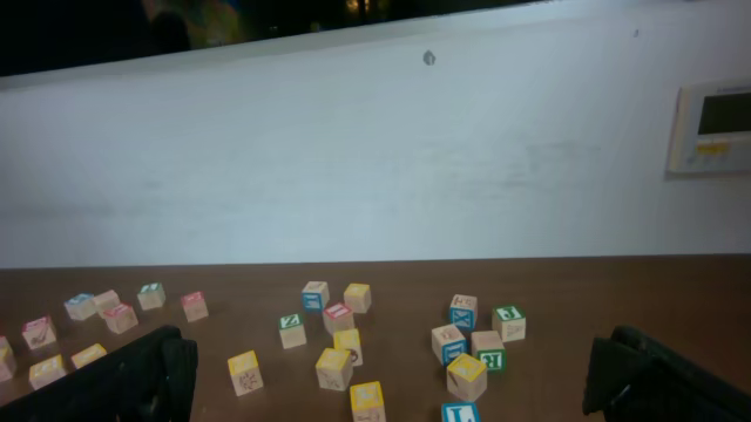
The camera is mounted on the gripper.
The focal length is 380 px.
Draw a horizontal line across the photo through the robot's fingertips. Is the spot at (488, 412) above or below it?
below
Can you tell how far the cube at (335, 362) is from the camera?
16.6 inches
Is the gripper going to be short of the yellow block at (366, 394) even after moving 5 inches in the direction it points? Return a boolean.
true
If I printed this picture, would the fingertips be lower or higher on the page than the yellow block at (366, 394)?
higher
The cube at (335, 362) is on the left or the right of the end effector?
left
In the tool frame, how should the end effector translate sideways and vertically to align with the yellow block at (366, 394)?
left 0.3 inches, then down 9.8 inches
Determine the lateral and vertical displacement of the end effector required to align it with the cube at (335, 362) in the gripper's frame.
left 1.7 inches, then down 10.2 inches
